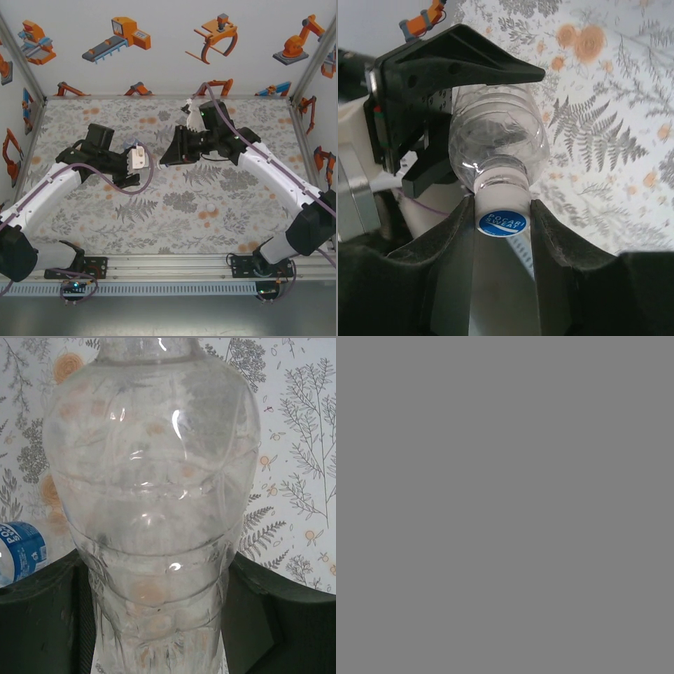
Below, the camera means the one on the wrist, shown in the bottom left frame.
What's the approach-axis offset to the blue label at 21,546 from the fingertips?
Approximately 3.8 centimeters.
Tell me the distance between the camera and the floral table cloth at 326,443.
Approximately 27.4 centimeters.
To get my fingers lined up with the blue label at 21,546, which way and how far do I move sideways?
Left: 11.4 centimeters.
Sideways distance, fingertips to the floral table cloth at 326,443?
Right: 16.9 centimeters.
